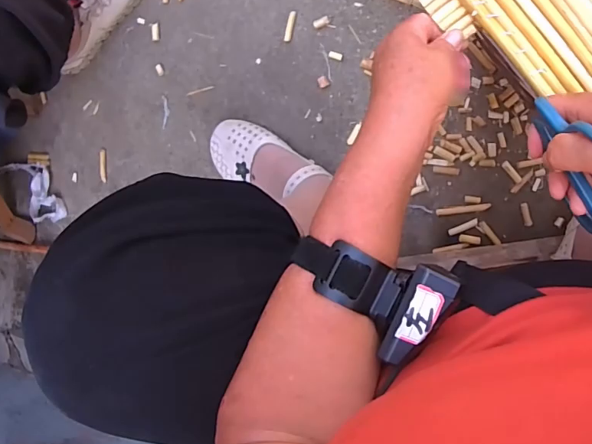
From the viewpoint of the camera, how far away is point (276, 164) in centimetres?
58.9

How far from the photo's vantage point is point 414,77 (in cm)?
28.2

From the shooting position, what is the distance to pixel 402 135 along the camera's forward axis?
11.15 inches

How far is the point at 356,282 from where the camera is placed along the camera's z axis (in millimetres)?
282

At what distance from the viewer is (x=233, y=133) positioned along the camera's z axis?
0.609 metres

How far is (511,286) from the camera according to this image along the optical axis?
31.4cm

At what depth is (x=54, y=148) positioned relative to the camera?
0.700 meters

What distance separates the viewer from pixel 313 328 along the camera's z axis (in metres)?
0.283

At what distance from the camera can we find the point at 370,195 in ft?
0.937
